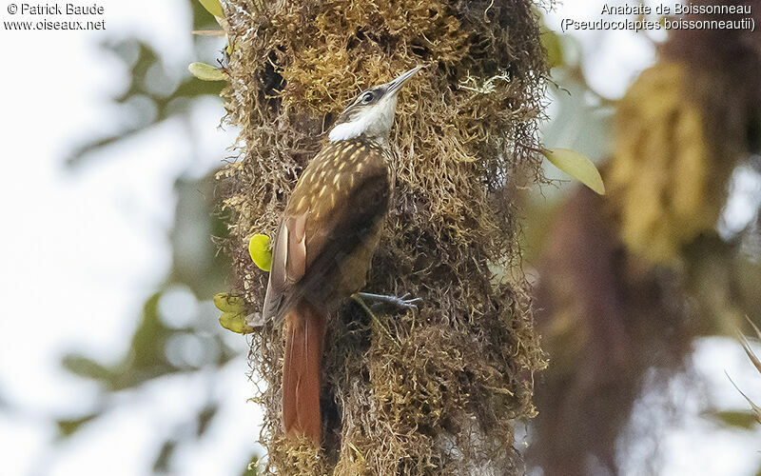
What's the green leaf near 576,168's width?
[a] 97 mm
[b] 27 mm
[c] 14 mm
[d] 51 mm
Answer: [c]
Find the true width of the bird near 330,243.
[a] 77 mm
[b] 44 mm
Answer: [a]
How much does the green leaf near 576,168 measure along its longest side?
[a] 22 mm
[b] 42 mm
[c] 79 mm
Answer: [b]
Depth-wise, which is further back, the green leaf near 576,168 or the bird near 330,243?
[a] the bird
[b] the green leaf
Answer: [b]
